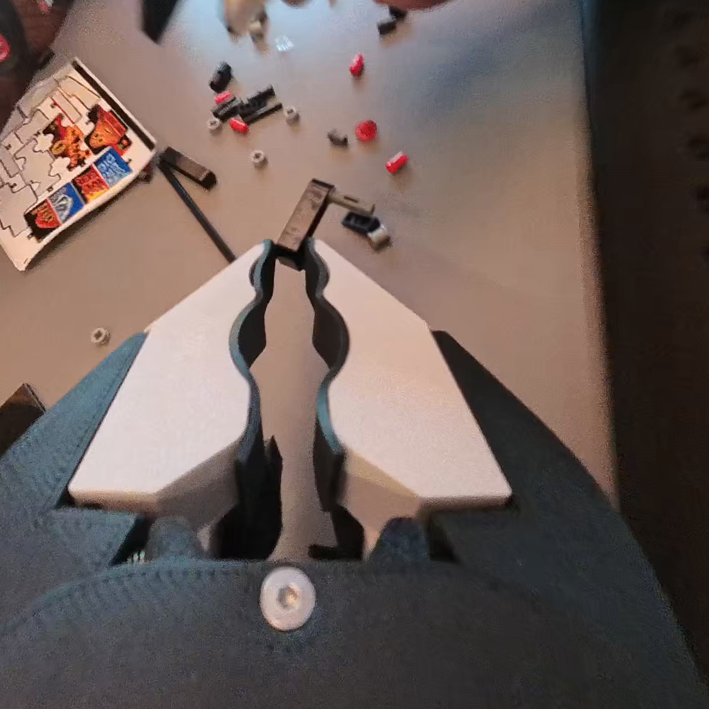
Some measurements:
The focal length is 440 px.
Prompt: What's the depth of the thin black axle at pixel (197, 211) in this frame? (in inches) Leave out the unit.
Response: 8.1

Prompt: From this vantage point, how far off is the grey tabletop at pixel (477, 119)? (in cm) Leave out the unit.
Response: 20.2

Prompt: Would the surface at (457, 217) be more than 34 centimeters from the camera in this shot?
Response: No

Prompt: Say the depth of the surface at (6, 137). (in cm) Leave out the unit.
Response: 24.8

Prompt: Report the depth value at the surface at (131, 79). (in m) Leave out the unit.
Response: 0.246

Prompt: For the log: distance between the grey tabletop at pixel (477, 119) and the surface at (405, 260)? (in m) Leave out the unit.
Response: 0.079

